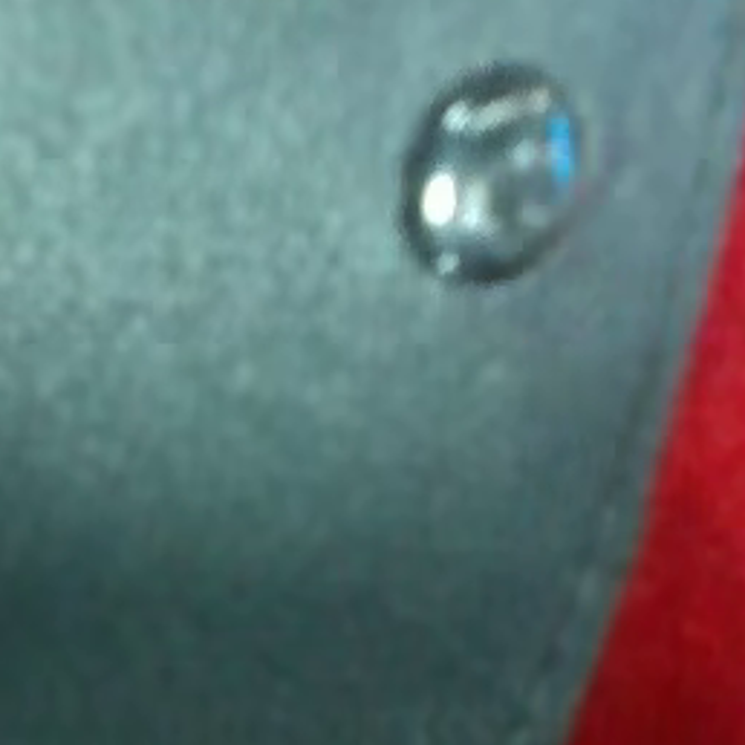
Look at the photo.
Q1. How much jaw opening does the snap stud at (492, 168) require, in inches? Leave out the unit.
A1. 0.4

